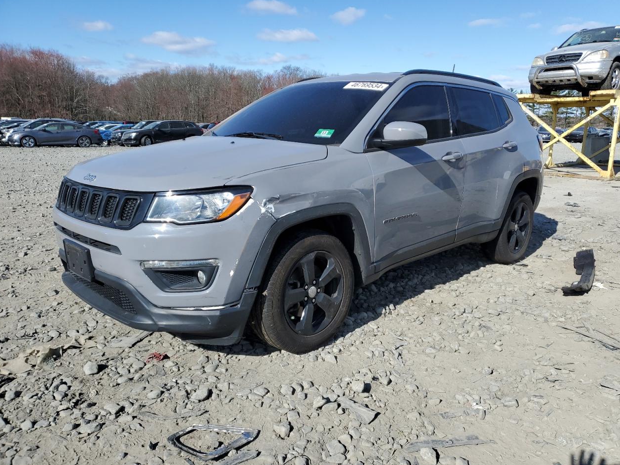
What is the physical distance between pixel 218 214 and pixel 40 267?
10.0 ft

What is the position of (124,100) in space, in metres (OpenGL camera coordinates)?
(-29.47, 20.88, -77.58)

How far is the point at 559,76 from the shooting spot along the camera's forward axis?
40.2ft

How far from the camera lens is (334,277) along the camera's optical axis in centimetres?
328

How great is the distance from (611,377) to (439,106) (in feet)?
7.78

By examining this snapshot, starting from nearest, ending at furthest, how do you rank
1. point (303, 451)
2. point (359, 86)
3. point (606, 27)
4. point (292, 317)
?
1. point (303, 451)
2. point (292, 317)
3. point (359, 86)
4. point (606, 27)

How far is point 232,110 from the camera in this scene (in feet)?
250

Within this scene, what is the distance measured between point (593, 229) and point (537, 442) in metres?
5.47

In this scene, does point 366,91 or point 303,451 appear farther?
point 366,91

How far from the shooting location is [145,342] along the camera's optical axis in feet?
11.2

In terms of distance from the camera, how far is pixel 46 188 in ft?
32.5

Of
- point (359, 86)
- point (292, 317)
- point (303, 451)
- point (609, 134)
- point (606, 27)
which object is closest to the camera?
point (303, 451)

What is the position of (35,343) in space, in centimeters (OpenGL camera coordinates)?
(-188, -76, -334)

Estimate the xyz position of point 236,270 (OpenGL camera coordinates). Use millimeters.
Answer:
(-407, -211, -2707)

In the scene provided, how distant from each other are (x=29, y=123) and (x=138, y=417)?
30267mm

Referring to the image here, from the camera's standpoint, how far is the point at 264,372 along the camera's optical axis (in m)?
3.05

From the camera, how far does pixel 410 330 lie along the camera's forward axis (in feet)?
12.0

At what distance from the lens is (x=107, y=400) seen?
8.96 feet

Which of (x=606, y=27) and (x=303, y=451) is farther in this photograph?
(x=606, y=27)

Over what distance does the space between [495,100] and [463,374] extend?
3013 millimetres

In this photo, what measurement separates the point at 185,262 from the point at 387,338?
1.64 meters

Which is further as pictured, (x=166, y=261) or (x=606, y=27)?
(x=606, y=27)

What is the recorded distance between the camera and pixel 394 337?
3557 millimetres
